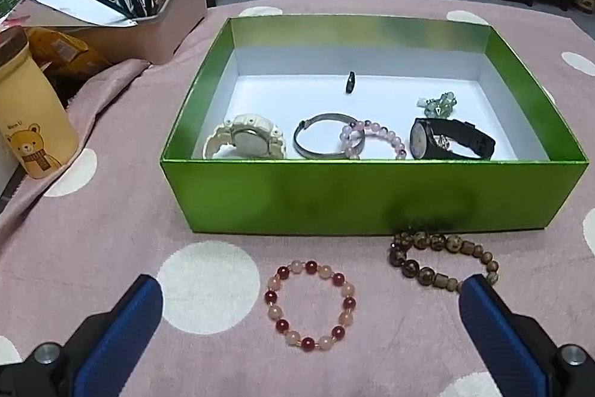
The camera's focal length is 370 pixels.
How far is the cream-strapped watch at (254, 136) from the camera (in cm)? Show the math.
Real span ~ 5.7 cm
Endpoints: (210, 136), (283, 136)
Span in the image = 283 - 210 = 73 px
Distance = focal length * real span / span in the image = 370 * 5.7 / 73 = 28.9 cm
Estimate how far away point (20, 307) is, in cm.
20.1
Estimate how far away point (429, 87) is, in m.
0.37
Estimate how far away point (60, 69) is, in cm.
35.9
